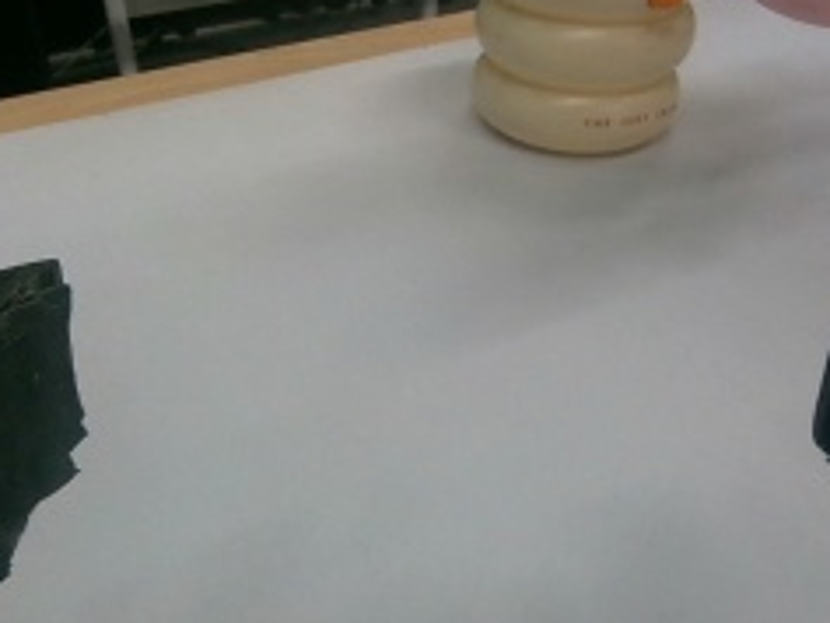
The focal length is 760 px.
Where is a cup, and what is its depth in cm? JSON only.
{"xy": [586, 19], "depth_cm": 31.9}
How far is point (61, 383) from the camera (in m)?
0.082
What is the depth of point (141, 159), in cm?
36.3
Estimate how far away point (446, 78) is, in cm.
43.3
